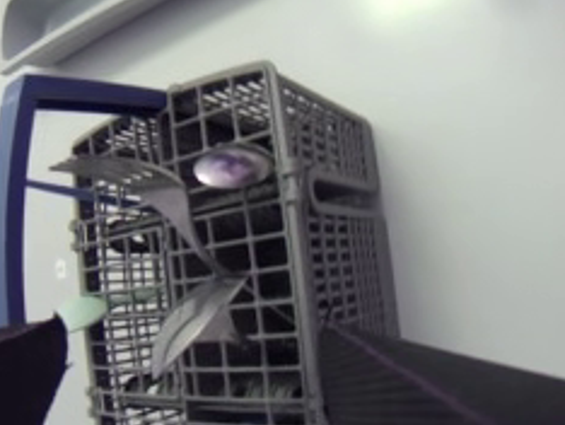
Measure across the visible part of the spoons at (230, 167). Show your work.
True span ~ 3.3 cm
Opposite edges: (194, 167), (269, 167)
Span in the image = 269 - 194 = 75 px
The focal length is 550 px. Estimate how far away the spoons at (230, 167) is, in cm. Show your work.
Distance from the camera = focal length * true span / span in the image = 550 * 3.3 / 75 = 24.2 cm
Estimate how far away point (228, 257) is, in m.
0.247
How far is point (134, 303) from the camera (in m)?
0.288
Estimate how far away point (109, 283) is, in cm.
30.0
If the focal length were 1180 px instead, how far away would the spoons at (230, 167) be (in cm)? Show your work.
Distance from the camera = focal length * true span / span in the image = 1180 * 3.3 / 75 = 51.9 cm
